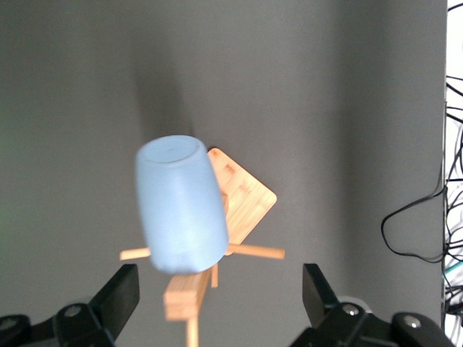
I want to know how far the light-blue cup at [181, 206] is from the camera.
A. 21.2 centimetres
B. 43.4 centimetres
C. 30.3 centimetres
A. 21.2 centimetres
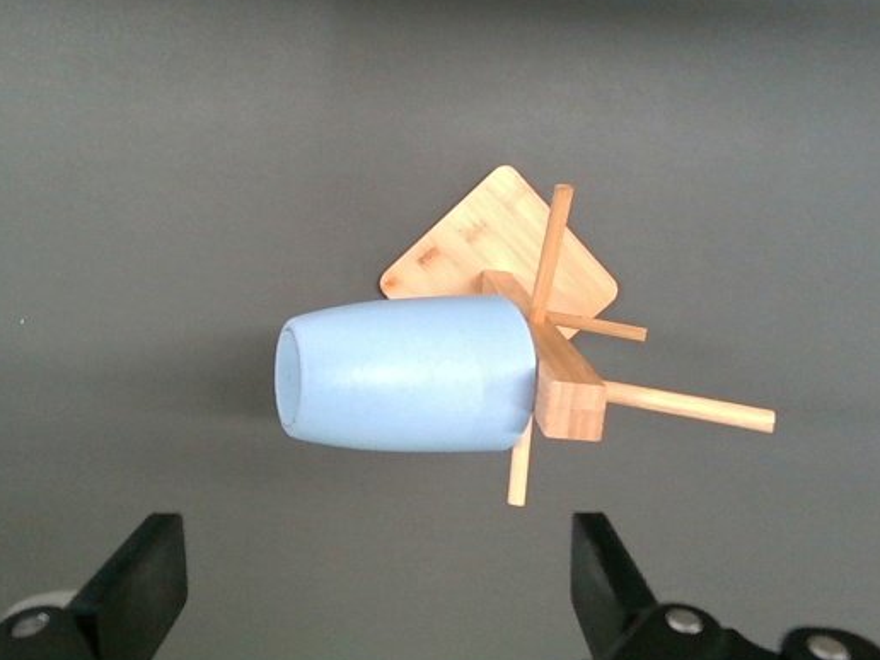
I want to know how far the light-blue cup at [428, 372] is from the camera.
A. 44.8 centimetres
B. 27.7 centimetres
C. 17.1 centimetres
B. 27.7 centimetres
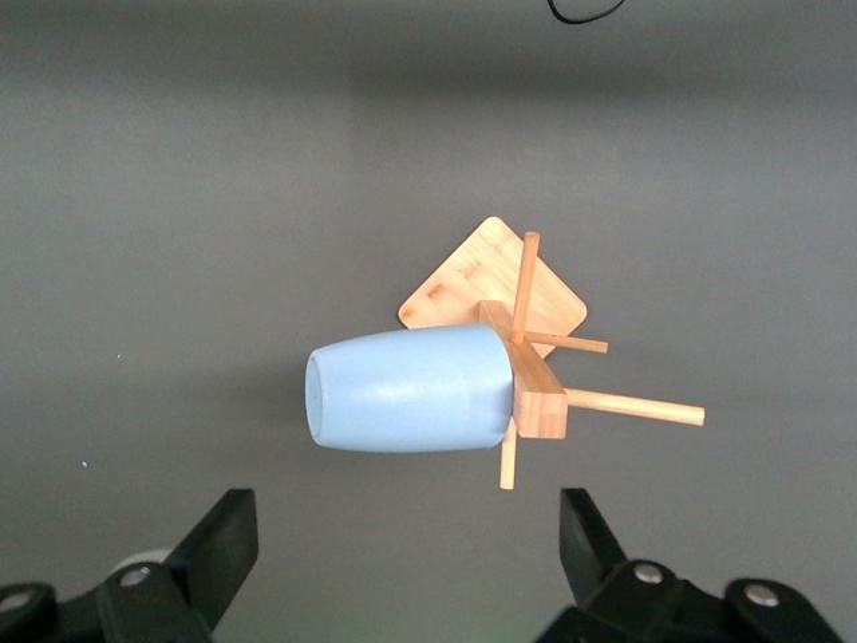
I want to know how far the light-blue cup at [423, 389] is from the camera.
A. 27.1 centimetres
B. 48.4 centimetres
A. 27.1 centimetres
